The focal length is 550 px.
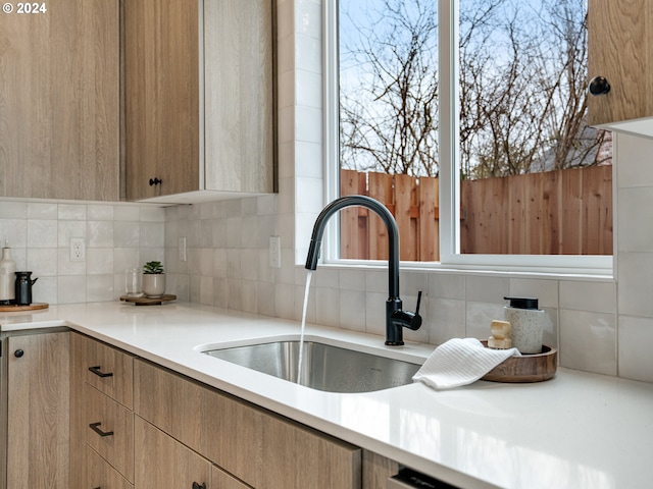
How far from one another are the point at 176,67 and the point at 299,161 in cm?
63

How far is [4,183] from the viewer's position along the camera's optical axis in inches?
90.3

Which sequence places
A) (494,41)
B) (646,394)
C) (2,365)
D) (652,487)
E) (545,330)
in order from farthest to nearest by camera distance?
(2,365) > (494,41) > (545,330) > (646,394) > (652,487)

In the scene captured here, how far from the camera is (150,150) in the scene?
239 cm

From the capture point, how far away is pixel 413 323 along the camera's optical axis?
1.50 meters

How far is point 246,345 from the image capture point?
5.55 ft

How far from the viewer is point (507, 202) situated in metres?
1.56

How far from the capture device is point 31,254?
2635mm

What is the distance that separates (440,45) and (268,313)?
120 cm

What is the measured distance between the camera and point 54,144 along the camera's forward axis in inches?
94.8

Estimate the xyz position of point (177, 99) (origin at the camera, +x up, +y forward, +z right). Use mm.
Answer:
(575, 2186, -591)

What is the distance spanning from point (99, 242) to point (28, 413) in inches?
39.5

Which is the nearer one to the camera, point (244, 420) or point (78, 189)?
point (244, 420)

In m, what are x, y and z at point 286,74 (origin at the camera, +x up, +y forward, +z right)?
(0.67, 2.18, -0.16)

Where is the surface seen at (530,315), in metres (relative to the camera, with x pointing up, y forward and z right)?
(-0.16, 1.21, 0.45)

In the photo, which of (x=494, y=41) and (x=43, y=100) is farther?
(x=43, y=100)

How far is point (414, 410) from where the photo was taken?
0.96m

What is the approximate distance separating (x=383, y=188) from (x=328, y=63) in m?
0.59

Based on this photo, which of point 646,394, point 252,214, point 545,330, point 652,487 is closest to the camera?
point 652,487

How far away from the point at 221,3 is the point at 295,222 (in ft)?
2.89

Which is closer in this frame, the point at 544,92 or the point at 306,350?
the point at 544,92

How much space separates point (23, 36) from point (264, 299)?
4.99 feet

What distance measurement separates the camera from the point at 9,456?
2051 millimetres
